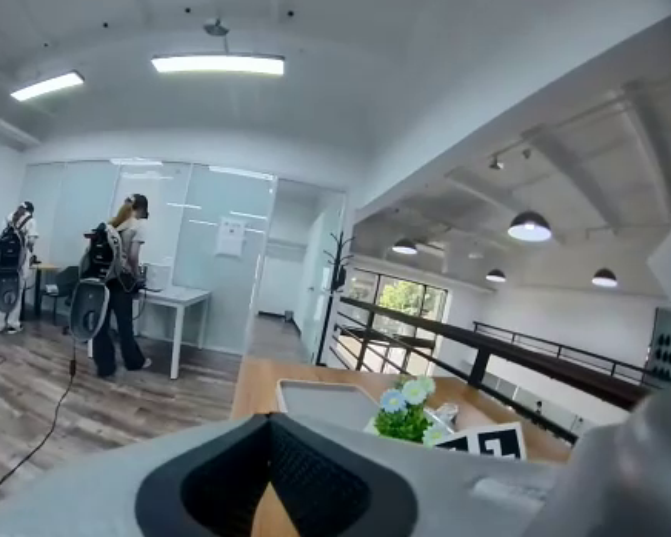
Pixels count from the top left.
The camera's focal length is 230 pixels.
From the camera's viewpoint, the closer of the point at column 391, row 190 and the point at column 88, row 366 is the point at column 88, row 366.
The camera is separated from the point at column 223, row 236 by 2.7 meters.
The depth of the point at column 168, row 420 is 1.1 meters.
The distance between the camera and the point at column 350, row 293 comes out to 7.0 meters.
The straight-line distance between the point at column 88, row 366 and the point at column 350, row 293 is 6.4 meters.
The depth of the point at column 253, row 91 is 2.8 meters.
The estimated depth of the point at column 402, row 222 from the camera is 6.9 meters.
